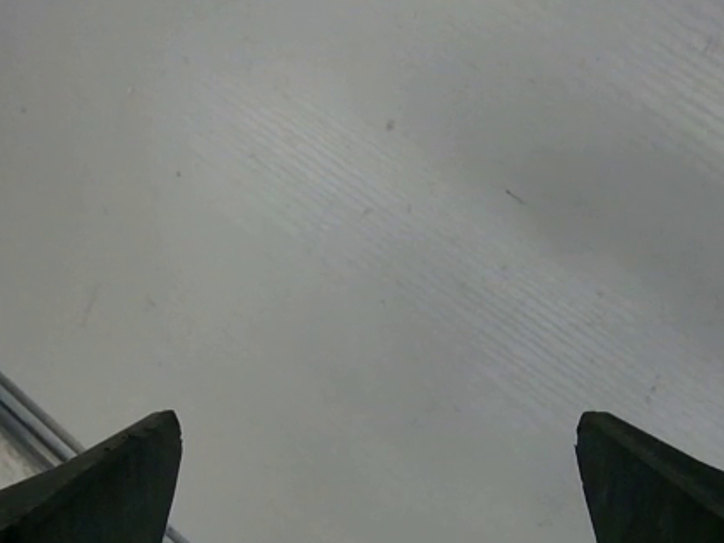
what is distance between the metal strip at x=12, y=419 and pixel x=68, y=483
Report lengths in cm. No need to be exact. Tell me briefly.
I get 38 cm.
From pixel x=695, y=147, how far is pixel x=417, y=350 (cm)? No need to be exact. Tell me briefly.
roughly 14 cm
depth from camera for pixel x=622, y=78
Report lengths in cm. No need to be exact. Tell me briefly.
The depth is 25 cm.
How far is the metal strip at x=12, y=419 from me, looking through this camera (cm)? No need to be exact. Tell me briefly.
Roughly 43 cm from the viewpoint.
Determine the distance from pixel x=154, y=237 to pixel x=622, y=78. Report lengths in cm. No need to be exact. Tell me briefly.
24 cm or so.
